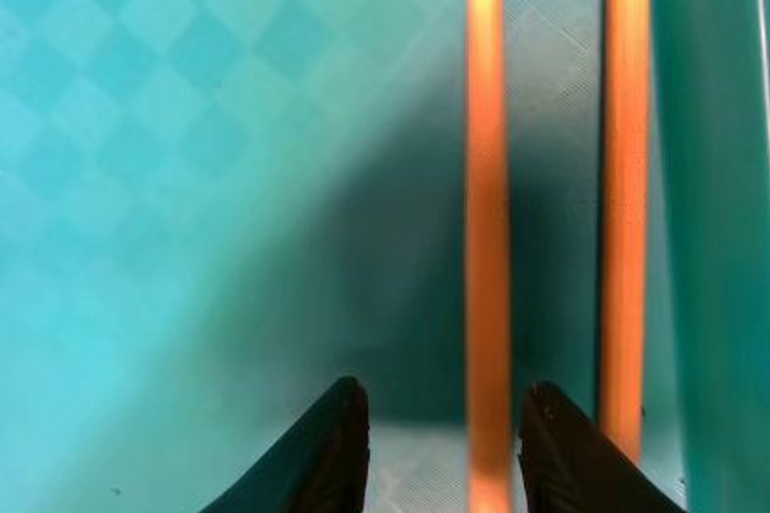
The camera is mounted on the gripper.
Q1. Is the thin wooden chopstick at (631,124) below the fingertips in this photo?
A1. no

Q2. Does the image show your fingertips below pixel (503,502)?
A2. no

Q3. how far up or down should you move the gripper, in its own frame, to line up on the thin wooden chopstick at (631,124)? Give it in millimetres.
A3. 43 millimetres up

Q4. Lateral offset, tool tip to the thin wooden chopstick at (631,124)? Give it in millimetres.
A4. 32 millimetres right

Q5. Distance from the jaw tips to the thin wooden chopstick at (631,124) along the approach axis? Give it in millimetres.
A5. 21 millimetres

